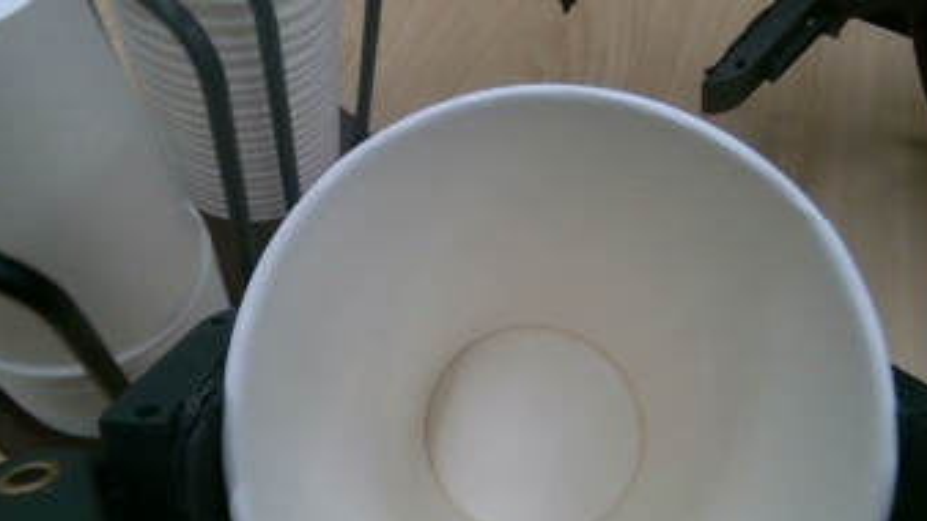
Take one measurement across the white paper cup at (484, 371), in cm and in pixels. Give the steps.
Real span ≈ 7.0 cm
Endpoints: (228, 373), (886, 368)
Span in pixels = sqrt((886 - 228)^2 + (373 - 368)^2) = 658 px
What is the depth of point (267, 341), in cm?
6.8
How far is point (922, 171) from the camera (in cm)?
35.7
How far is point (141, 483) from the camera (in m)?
0.061
